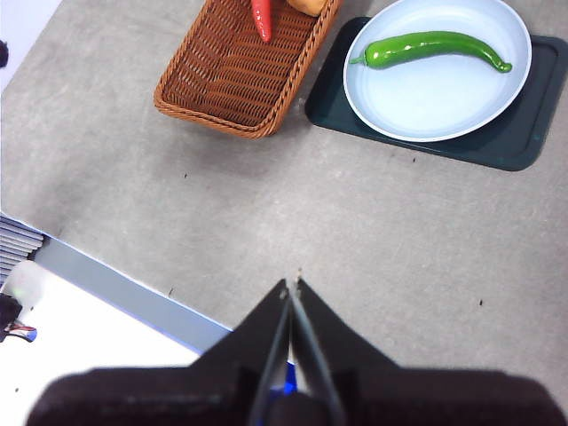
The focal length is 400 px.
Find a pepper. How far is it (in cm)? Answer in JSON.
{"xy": [399, 49], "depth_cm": 46.7}
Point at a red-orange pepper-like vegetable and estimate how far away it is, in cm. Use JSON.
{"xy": [263, 24], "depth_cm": 55.0}
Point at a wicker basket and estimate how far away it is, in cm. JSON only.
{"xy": [229, 82], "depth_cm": 56.7}
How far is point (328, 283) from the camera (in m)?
0.435
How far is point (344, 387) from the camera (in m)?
0.065
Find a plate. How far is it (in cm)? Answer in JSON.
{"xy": [437, 98], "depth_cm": 46.2}
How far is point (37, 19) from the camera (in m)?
0.771
